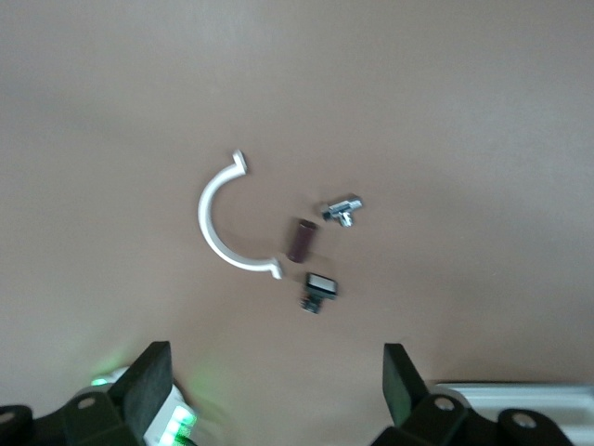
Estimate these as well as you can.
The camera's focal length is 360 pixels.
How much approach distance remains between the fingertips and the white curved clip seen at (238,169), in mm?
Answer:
Roughly 352 millimetres ahead of the tips.
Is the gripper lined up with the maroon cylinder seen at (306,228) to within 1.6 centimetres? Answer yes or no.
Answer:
no
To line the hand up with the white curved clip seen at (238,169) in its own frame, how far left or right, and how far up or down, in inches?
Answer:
Go 3.0 inches left and 4.4 inches up.
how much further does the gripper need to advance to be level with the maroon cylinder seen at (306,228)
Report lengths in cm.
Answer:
Approximately 36.6 centimetres.
